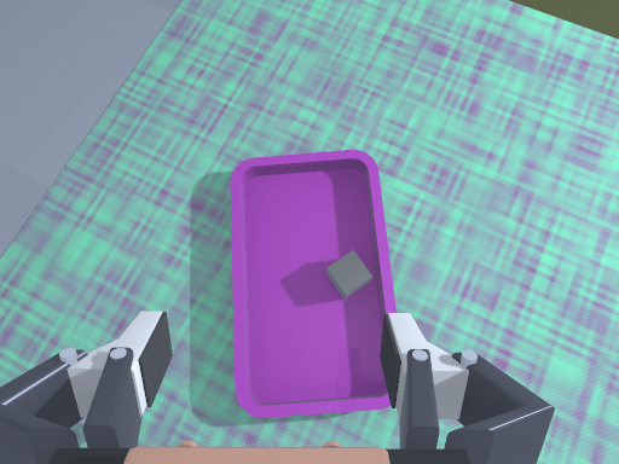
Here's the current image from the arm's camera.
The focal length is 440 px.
**Determine whether the gripper is lined up with the block to a tolerance of 2 centimetres.**
No

**Which gripper-frame move puts the fingers right at the spot at pixel x=181, y=126 (cm)?**
left: 7, up: 4 and forward: 17

**In the approach direction, what's the distance between the fingertips and the tray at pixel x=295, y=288 (cm)? Leave out the unit.**
9

**how far ahead along the gripper direction is the block
Answer in cm. Leave out the unit.**
8

**What planar nudge makes the fingers point straight at the spot at pixel x=221, y=137 (cm)?**
left: 4 and up: 4

